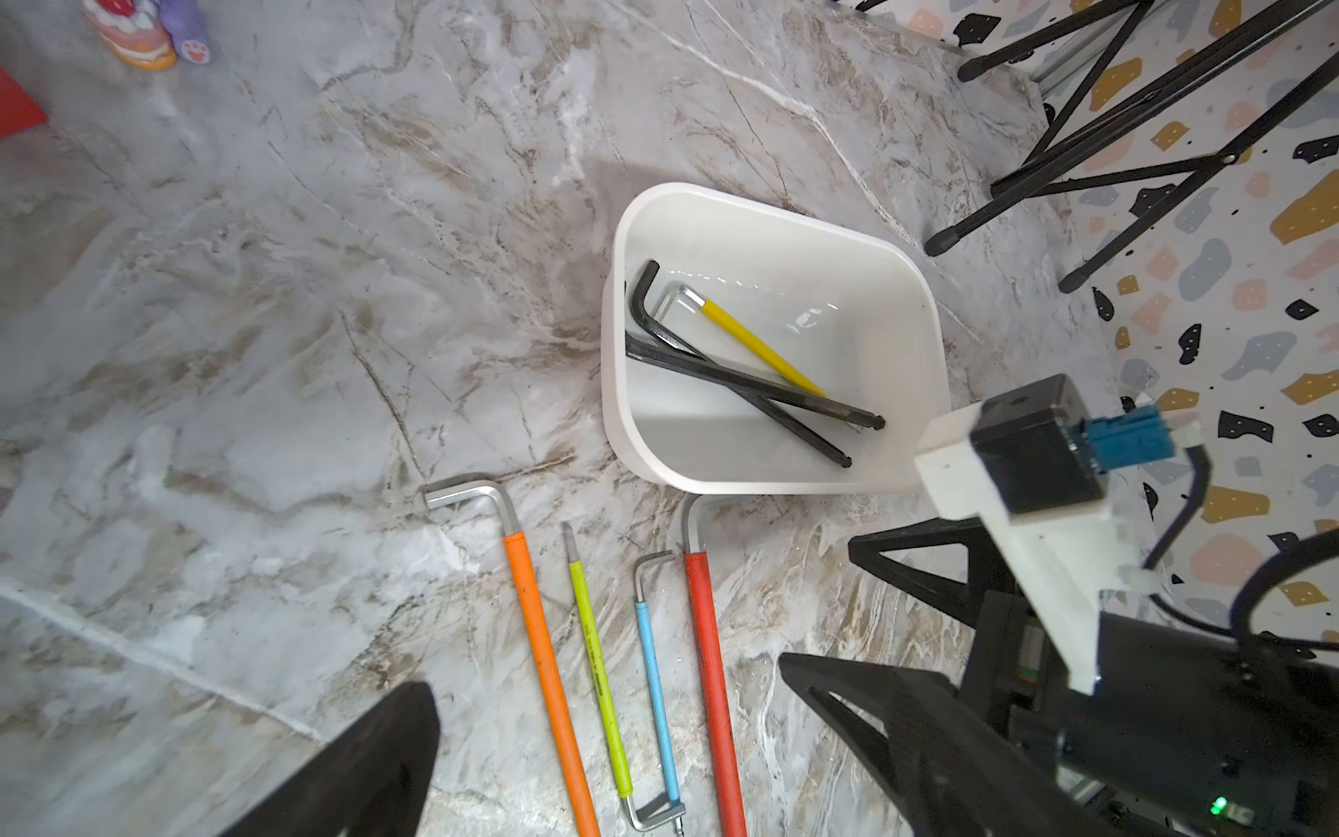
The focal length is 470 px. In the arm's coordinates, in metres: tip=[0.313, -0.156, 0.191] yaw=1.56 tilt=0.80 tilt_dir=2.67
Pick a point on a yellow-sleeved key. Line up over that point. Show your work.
Yellow-sleeved key: at (761, 347)
Going straight down, the gripper lands at: (526, 611)
Error right in the image ≈ 0.149 m
Error up in the image ≈ 0.159 m
Image right, in the arm's axes = (cos(yaw), sin(yaw)) = (cos(1.56), sin(1.56)) = (0.011, 1.000)
Image up, in the arm's axes = (-sin(yaw), cos(yaw)) = (-1.000, 0.011)
Move = error right × image right + error up × image up = 0.149 × (0.011, 1.000) + 0.159 × (-1.000, 0.011) = (-0.157, 0.151) m
Target = tip + move = (0.313, -0.156) + (-0.157, 0.151) = (0.156, -0.005) m
Length of the move = √((-0.157)² + 0.151²) = 0.218 m
Lined up before the move (within 0.02 m)? 0.218 ≥ 0.02, so no
